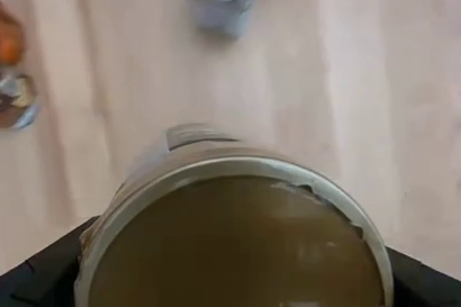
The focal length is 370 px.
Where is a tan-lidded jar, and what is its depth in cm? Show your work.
Position in the image: (236, 276)
Edges: (83, 247), (383, 247)
Apparent span = 383 - 83 = 300 px
Real span: about 5.8 cm
Distance = focal length * real span / apparent span = 370 * 5.8 / 300 = 7.2 cm
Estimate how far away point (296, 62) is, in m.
0.300
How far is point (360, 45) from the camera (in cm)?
29.4
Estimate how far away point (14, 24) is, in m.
0.302
